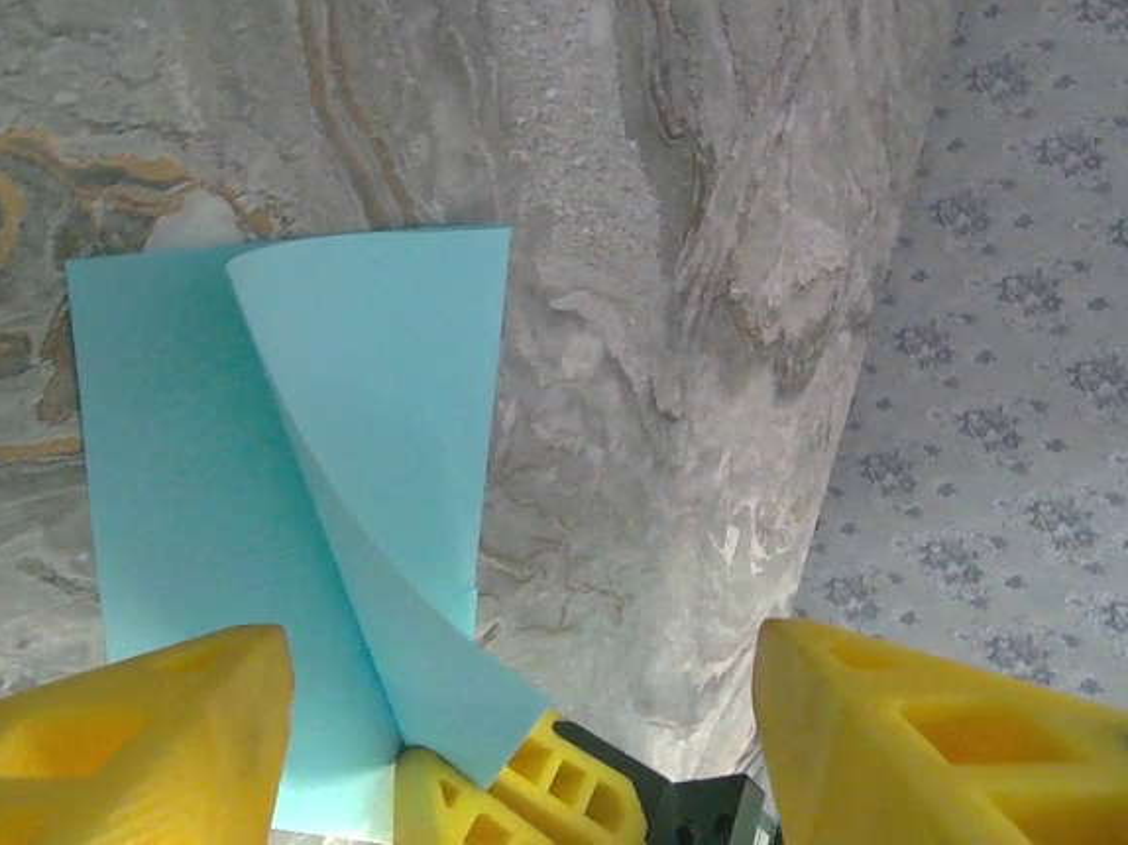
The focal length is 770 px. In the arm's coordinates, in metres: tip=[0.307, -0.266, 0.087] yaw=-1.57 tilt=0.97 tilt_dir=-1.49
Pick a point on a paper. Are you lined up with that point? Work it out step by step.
Paper: pixel (287, 397)
Where the gripper would land if lowered straight down: (174, 490)
Error right in the image ≈ 0.025 m
Error up in the image ≈ 0.009 m
Image right, in the arm's axes = (cos(yaw), sin(yaw)) = (cos(-1.57), sin(-1.57)) = (0.001, -1.000)
Image up, in the arm's axes = (-sin(yaw), cos(yaw)) = (1.000, 0.001)
Move = error right × image right + error up × image up = 0.025 × (0.001, -1.000) + 0.009 × (1.000, 0.001) = (0.009, -0.025) m
Goal = tip + move = (0.307, -0.266) + (0.009, -0.025) = (0.316, -0.291) m
Length of the move = √(0.009² + (-0.025)²) = 0.027 m
Lined up (within 0.02 m)? 0.027 ≥ 0.02, so no
